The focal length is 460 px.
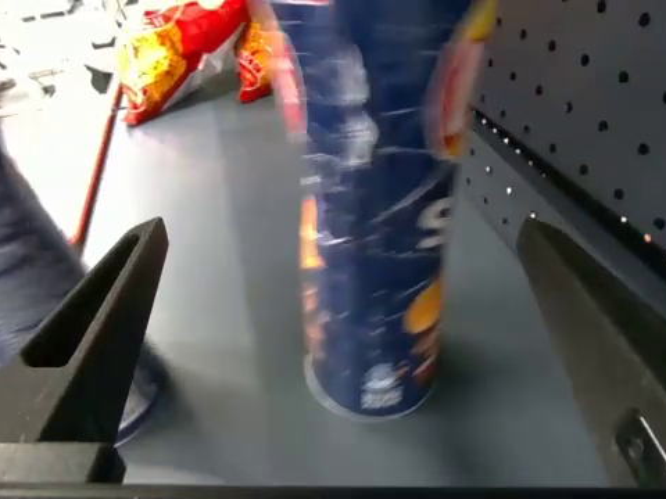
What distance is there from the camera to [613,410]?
0.088m

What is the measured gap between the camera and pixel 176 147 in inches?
18.48

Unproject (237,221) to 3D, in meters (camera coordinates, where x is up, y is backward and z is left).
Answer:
(0.023, -0.373, 0.079)

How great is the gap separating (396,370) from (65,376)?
5.71 inches

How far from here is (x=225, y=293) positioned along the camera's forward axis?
31.2 centimetres

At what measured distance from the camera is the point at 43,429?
0.215 ft

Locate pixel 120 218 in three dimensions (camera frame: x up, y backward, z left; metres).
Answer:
(0.027, -0.384, 0.186)

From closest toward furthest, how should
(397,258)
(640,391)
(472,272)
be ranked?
1. (640,391)
2. (397,258)
3. (472,272)

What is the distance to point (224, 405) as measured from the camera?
245 mm

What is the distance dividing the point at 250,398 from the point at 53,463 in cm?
19.5

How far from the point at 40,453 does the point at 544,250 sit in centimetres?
11.1

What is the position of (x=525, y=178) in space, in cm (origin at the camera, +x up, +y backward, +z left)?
(4.4, -28.5, -11.7)

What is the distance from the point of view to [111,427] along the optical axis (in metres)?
0.089

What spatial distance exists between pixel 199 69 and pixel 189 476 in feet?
1.426

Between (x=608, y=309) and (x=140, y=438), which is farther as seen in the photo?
(x=140, y=438)

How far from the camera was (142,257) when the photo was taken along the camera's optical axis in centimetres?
10.8

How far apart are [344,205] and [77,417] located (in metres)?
0.092

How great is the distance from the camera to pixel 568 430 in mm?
221

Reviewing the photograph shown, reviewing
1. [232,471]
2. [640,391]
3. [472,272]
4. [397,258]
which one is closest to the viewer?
[640,391]

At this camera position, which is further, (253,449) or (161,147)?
(161,147)

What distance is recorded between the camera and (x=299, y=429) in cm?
23.0

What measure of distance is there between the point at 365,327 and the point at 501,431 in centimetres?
10.0

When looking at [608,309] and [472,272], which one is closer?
[608,309]
